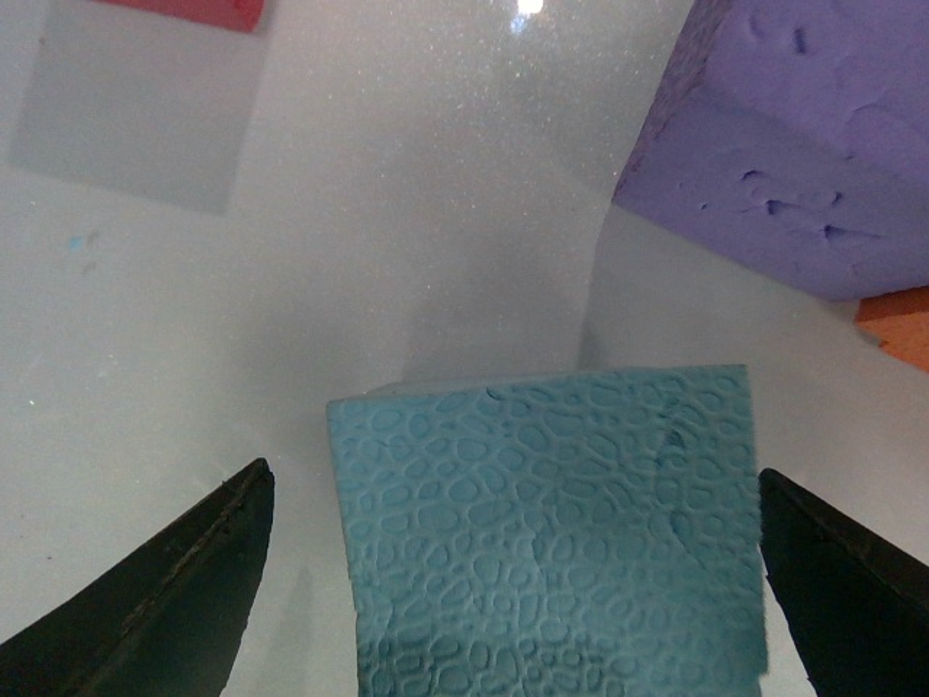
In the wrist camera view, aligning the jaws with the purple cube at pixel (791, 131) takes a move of 0.04 metres right and 0.06 metres up.
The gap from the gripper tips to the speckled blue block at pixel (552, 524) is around 0.02 metres.
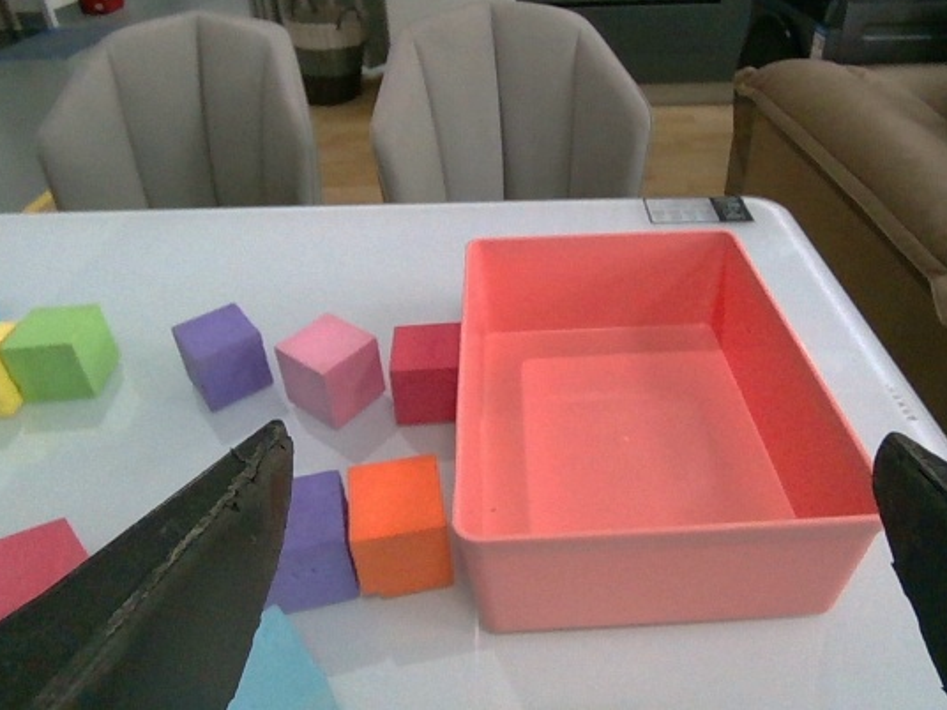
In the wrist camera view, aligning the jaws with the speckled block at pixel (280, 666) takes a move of 0.13 metres left and 0.27 metres down.
